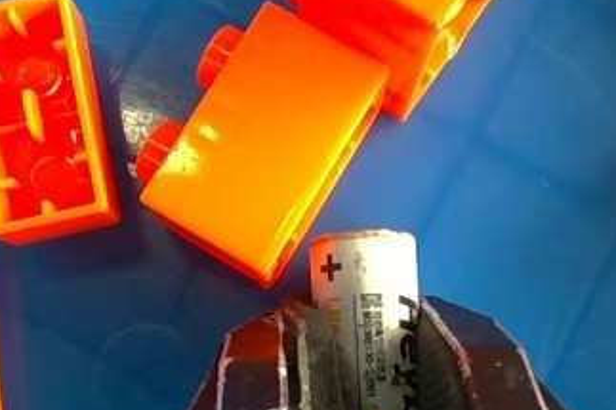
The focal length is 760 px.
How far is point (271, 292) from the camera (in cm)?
11.8
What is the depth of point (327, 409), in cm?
8.1
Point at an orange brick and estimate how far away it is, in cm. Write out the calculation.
Position in the image: (252, 163)
Opposite edges: (202, 244), (335, 42)
Apparent span = sqrt((335 - 202)^2 + (244 - 42)^2) = 242 px
Physical span: about 3.3 cm
Distance from the camera = focal length * physical span / apparent span = 760 * 3.3 / 242 = 10.4 cm
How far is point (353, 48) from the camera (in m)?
0.102
